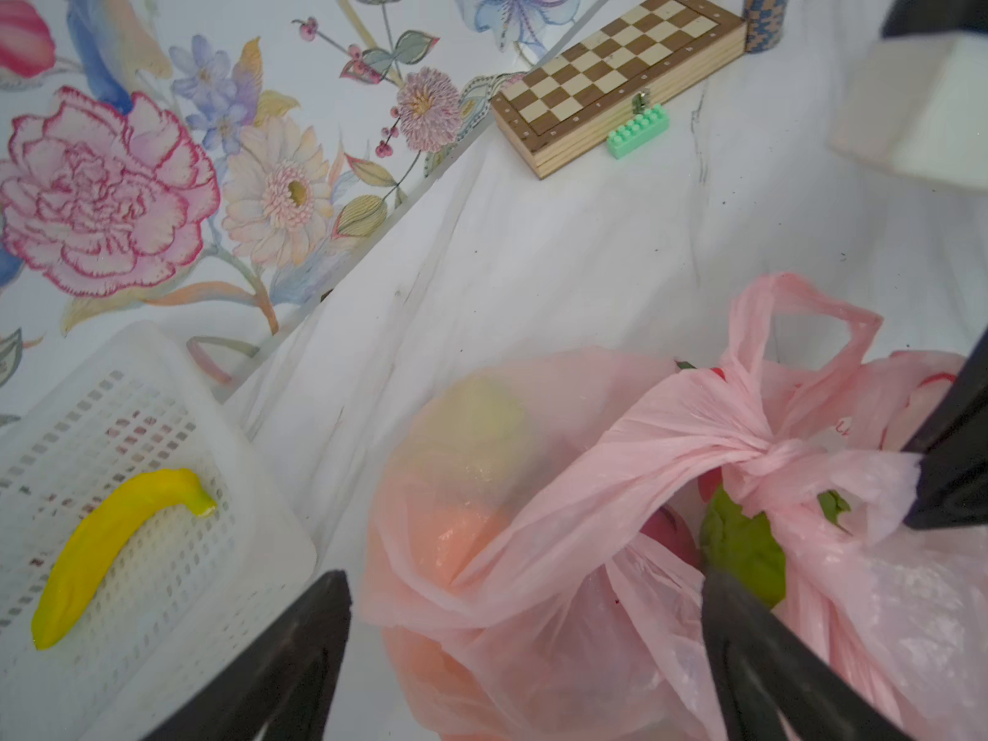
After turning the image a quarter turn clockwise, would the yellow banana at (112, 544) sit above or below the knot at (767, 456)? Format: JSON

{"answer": "above"}

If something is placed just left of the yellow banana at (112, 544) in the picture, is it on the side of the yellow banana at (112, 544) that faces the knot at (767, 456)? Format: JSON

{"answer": "no"}

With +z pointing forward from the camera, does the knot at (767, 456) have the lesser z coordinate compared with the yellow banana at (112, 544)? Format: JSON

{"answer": "yes"}

